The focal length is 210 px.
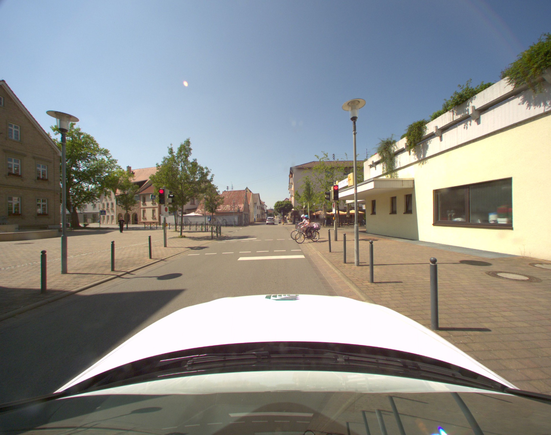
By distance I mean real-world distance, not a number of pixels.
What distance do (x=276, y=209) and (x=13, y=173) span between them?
37.9 m

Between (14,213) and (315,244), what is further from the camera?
(14,213)

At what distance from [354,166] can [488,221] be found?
5.34m

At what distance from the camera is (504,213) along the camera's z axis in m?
6.54

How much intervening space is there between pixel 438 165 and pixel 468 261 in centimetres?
496

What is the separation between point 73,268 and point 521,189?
1372 cm

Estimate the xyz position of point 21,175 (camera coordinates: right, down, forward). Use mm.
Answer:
(-28110, -4348, 22470)

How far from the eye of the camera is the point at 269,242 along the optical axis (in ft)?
38.2

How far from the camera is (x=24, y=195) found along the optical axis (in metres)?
22.8

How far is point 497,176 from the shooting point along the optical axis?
6.57 m

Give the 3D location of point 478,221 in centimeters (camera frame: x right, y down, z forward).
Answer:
(733, 18, 758)

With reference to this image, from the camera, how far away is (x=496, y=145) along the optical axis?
659 cm

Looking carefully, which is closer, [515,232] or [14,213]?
[515,232]

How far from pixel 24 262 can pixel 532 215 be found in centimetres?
1617

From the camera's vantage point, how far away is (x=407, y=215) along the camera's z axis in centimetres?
1085

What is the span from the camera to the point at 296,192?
39.8 meters

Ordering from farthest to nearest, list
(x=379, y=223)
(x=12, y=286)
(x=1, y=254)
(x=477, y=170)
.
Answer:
(x=379, y=223) > (x=1, y=254) > (x=477, y=170) > (x=12, y=286)

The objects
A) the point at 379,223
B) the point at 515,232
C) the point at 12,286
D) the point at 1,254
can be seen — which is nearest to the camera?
the point at 12,286

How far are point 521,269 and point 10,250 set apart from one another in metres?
19.4

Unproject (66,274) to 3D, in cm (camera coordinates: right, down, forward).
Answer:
(-595, 161, 575)

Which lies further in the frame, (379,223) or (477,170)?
(379,223)

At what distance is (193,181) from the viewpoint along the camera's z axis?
620 inches

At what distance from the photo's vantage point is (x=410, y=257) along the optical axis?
647 centimetres
